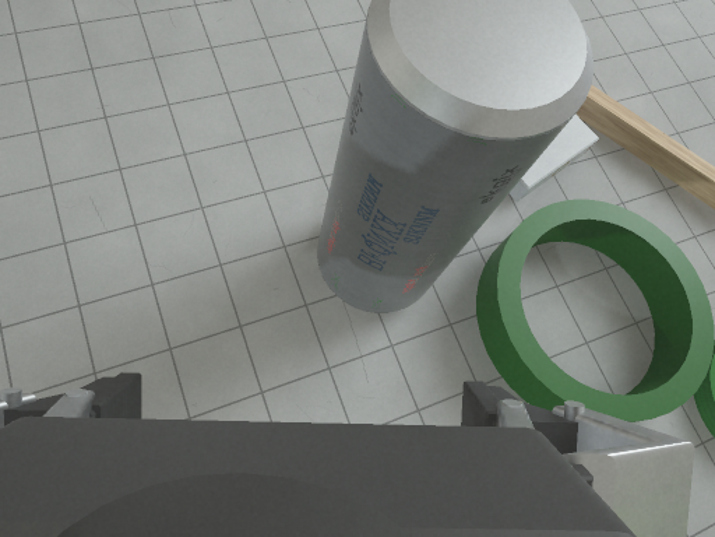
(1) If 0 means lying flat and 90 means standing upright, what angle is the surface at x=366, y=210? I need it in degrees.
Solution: Around 90 deg.
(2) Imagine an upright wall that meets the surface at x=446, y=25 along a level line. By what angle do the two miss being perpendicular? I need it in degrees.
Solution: Around 0 deg.
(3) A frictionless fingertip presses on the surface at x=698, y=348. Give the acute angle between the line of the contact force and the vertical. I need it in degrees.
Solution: Around 0 deg.
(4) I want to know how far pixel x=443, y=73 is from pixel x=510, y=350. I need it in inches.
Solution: Around 5.2 inches.
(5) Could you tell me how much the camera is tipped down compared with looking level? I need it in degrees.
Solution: Around 67 deg.
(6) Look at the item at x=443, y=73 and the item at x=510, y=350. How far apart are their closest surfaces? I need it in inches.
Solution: Around 0.8 inches.
